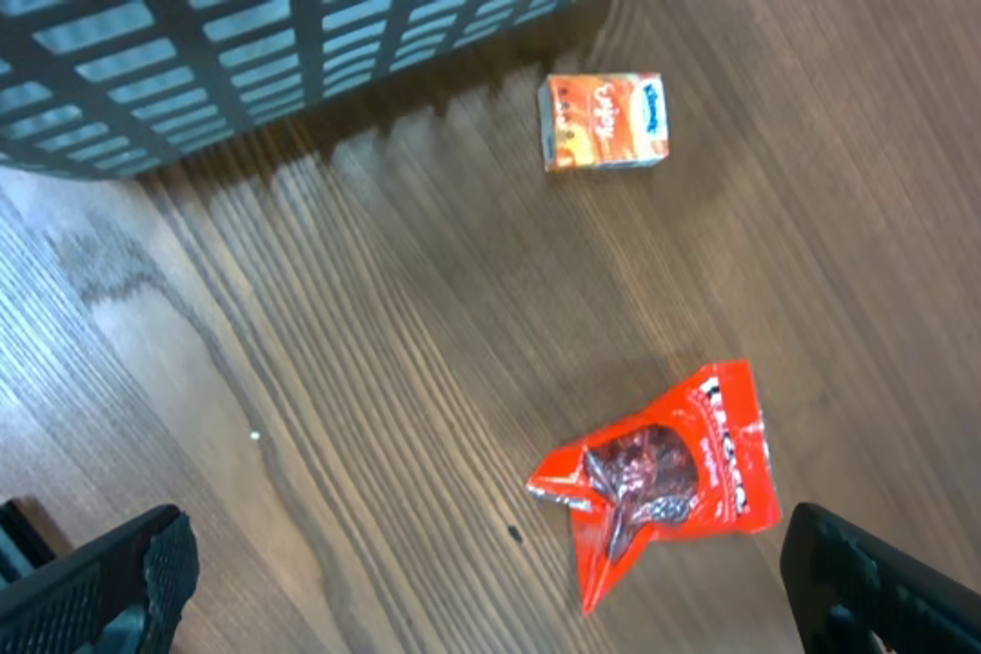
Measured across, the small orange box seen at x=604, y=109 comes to 5 cm.
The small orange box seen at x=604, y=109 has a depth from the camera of 35 cm.
